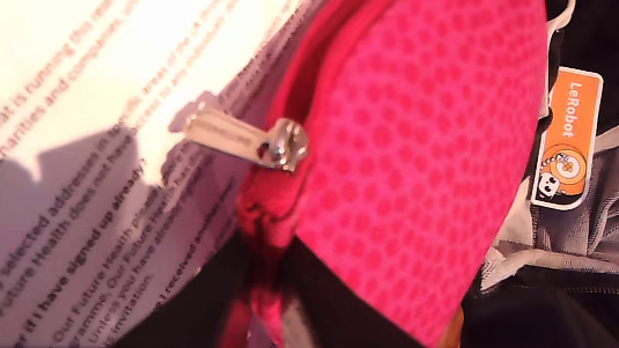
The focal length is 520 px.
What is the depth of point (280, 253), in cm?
11.4
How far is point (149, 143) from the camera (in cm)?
12.5
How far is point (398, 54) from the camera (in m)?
0.153
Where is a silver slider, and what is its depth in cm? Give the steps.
Location: (280, 147)
Edge pixels: (186, 127), (307, 148)
Apparent size = sqrt((307 - 186)^2 + (148 - 127)^2) = 123 px
True size: about 2.8 cm
Distance = focal length * true size / apparent size = 520 * 2.8 / 123 = 11.8 cm
